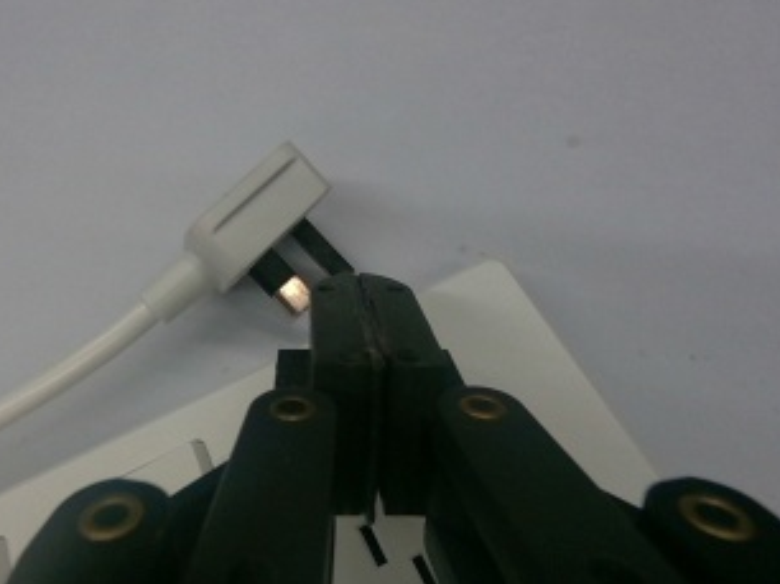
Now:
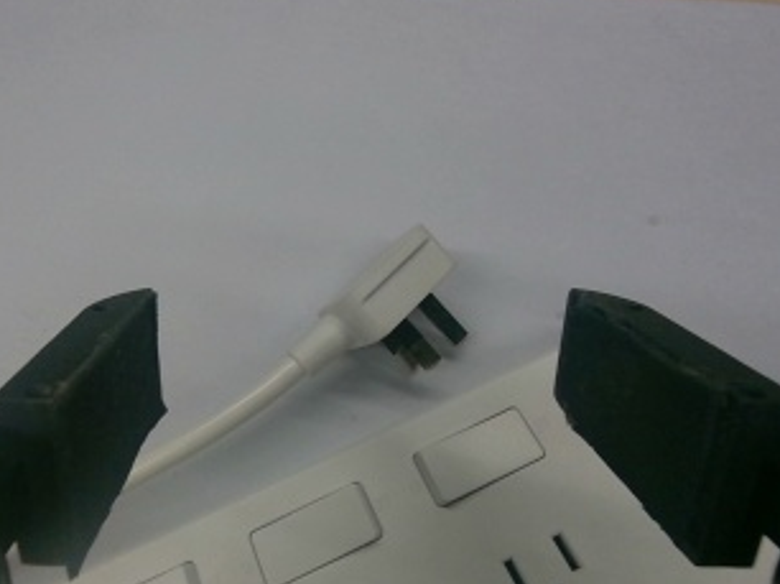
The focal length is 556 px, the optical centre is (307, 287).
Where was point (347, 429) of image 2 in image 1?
[217, 382]
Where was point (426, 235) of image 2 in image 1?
[294, 154]
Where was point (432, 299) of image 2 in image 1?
[310, 231]
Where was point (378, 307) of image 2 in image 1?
[232, 238]
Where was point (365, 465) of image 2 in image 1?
[210, 420]
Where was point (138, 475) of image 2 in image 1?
out of view
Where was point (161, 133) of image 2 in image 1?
[37, 62]
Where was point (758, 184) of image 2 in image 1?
[688, 99]
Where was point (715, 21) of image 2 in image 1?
out of view
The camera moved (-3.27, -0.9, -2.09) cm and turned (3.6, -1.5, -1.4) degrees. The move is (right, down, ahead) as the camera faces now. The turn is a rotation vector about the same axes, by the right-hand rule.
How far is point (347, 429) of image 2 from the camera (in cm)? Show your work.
In image 1: (217, 382)
Lens distortion: small
Without the rotation = (217, 382) rotated by (-3.6, 1.5, 1.4) degrees = (228, 416)
Shift in x = 228 - 347 = -119 px
Pixels from centre = 228 - 307 = -79 px
Depth = (focal length * move right - pixels from centre * move ahead) / shift = (556 * (-3.27) - (-79) * (-2.09)) / (-119) = (-1818.12 - 165.11) / (-119) = -1983.23 / (-119) = 16.7 cm
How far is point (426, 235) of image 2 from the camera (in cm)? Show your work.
In image 1: (294, 154)
Lens distortion: small
Without the rotation = (294, 154) rotated by (-3.6, 1.5, 1.4) degrees = (311, 190)
Shift in x = 311 - 426 = -115 px
Pixels from centre = 311 - 307 = 4 px
Depth = (focal length * move right - pixels from centre * move ahead) / shift = (556 * (-3.27) - 4 * (-2.09)) / (-115) = (-1818.12 - (-8.36)) / (-115) = -1809.76 / (-115) = 15.7 cm
